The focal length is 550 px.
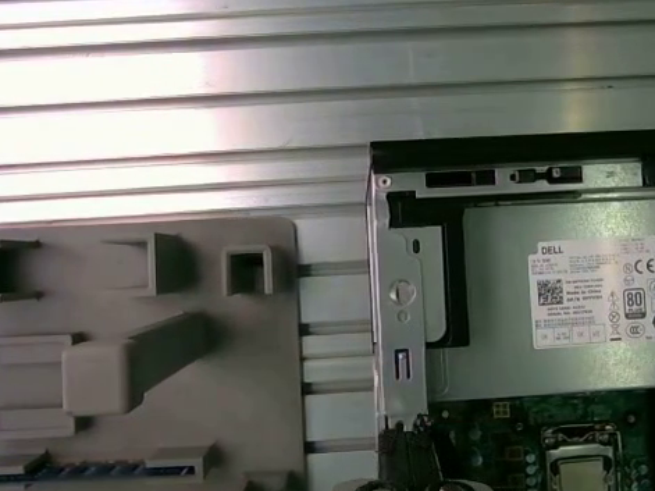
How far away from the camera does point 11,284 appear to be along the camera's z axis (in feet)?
1.255

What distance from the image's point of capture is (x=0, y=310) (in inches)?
15.04

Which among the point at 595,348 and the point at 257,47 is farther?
the point at 257,47

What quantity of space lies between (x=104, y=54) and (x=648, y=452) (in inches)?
17.82

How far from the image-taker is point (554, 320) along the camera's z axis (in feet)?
0.698

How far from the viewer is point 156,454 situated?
365 millimetres

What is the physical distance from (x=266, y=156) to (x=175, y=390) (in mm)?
167

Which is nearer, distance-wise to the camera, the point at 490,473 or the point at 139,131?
the point at 490,473

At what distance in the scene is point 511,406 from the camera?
0.349 meters

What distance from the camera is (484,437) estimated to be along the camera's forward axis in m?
0.350

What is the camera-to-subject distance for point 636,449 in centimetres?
34.5

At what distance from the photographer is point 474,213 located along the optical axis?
0.704 ft

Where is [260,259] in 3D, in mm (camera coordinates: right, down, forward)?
(-42, 9, 355)

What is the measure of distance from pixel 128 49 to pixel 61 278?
0.533 feet

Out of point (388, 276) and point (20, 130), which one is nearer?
point (388, 276)

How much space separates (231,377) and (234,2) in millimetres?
256

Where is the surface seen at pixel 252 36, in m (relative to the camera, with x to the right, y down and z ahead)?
(-0.051, -0.144, 0.382)
